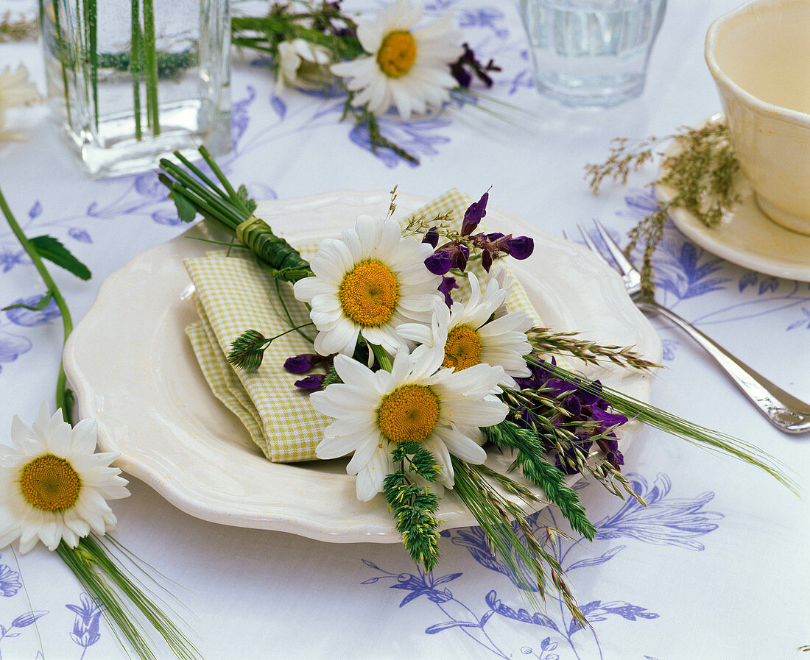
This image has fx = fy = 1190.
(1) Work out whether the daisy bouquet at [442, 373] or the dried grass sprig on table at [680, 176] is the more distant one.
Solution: The dried grass sprig on table.
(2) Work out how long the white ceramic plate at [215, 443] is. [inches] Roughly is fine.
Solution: About 9in.
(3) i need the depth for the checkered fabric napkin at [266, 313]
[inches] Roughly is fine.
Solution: About 21in.
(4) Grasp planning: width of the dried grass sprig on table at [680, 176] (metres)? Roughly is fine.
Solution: About 0.06m.
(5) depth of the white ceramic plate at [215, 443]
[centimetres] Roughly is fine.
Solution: About 47cm.
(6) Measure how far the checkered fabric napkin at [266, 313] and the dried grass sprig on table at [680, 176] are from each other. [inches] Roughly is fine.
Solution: About 10in.
